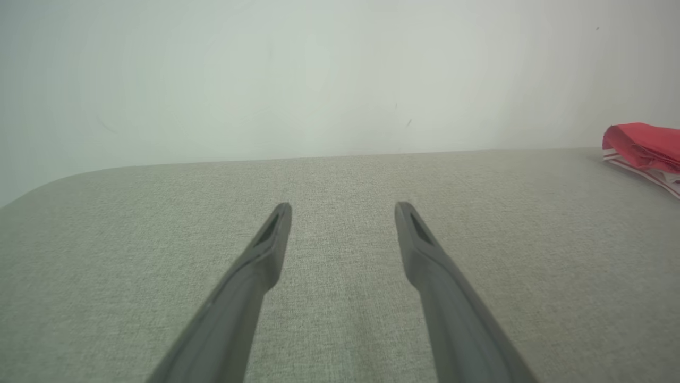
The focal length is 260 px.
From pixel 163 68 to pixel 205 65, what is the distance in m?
0.071

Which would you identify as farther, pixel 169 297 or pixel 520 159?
pixel 520 159

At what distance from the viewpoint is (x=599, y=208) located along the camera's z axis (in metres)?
0.265

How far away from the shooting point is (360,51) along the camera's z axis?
46.7 centimetres

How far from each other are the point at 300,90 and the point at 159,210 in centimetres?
33.7

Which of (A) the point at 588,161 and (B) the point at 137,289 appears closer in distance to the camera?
(B) the point at 137,289

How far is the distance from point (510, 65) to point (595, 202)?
0.377 m

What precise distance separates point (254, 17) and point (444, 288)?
1.673ft

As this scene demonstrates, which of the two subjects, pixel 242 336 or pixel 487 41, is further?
pixel 487 41

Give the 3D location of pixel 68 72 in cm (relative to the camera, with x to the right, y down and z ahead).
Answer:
(-46.7, -22.4, 41.2)

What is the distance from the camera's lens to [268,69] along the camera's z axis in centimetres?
46.2

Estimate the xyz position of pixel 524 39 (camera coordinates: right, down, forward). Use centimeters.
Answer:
(36.5, -32.4, 49.1)

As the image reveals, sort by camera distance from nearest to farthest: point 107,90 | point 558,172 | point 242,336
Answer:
point 242,336, point 558,172, point 107,90

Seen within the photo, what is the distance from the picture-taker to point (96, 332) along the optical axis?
15.3 cm

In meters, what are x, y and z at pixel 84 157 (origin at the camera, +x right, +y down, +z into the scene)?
(-0.508, -0.091, 0.487)

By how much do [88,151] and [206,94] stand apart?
0.267 m

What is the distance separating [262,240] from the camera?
3.40 inches

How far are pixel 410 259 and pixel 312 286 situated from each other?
0.375ft

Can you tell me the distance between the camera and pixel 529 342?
0.502ft

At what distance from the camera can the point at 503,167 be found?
352 millimetres

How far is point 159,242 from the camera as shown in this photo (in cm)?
21.7

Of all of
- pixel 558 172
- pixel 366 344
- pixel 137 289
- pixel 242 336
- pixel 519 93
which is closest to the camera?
pixel 242 336

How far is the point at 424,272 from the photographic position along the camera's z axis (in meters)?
0.077
